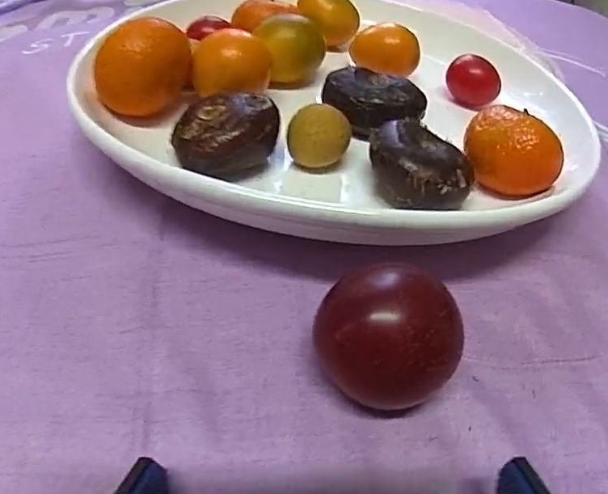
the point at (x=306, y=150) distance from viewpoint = 7.5 inches
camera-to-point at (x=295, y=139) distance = 7.5 inches
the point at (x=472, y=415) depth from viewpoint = 5.3 inches
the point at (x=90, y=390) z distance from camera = 5.1 inches
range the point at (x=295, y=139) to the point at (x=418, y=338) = 4.0 inches
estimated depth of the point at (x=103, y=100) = 7.9 inches
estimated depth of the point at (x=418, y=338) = 4.6 inches
